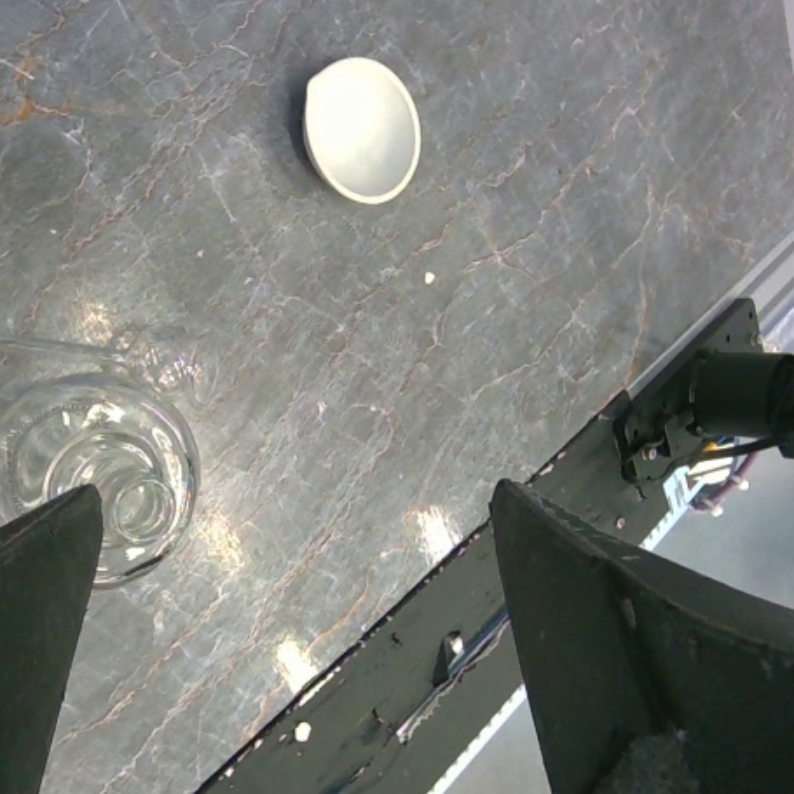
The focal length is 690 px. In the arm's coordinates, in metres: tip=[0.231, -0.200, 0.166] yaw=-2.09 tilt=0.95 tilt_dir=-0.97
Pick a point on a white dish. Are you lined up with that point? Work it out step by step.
White dish: pixel (360, 116)
Spot straight below the gripper: (97, 437)
Gap right in the picture ≈ 0.121 m
Gap up in the picture ≈ 0.149 m
Picture right, in the arm's axes = (cos(yaw), sin(yaw)) = (cos(-2.09), sin(-2.09)) = (-0.496, -0.868)
Picture up, in the arm's axes = (-sin(yaw), cos(yaw)) = (0.868, -0.496)
Move = gap right × picture right + gap up × picture up = 0.121 × (-0.496, -0.868) + 0.149 × (0.868, -0.496) = (0.069, -0.179) m
Goal = tip + move = (0.231, -0.200) + (0.069, -0.179) = (0.300, -0.379) m
Length of the move = √(0.069² + (-0.179)²) = 0.192 m
Lined up (within 0.02 m)? 0.192 ≥ 0.02, so no
